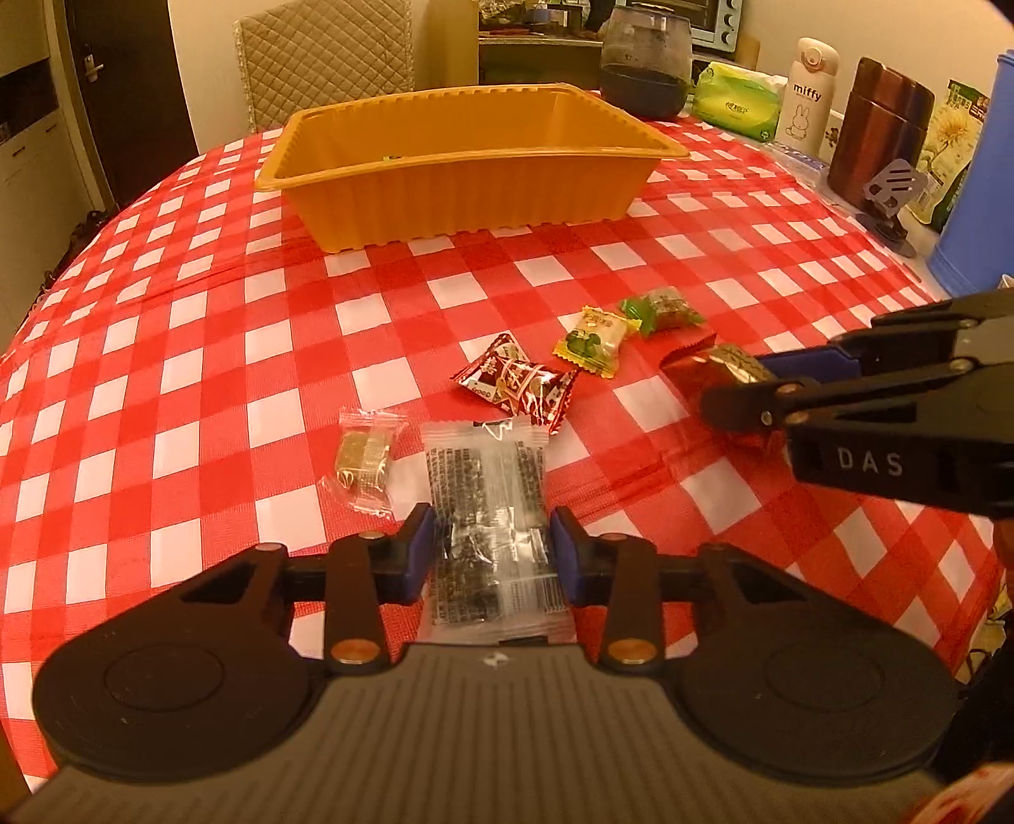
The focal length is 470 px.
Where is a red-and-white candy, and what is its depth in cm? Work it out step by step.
Location: (517, 386)
Opposite edges: (478, 358), (568, 408)
Apparent size = sqrt((568 - 478)**2 + (408 - 358)**2) = 103 px
Real size ~ 4.6 cm
Distance from the camera = focal length * real size / apparent size = 470 * 4.6 / 103 = 21.0 cm
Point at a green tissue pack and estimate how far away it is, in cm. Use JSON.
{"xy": [735, 102], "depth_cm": 53.1}
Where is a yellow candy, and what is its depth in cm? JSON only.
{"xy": [594, 340], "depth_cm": 22.2}
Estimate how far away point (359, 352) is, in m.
0.231
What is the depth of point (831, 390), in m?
0.115
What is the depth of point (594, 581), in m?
0.093
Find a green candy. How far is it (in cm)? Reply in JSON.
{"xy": [663, 311], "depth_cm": 23.5}
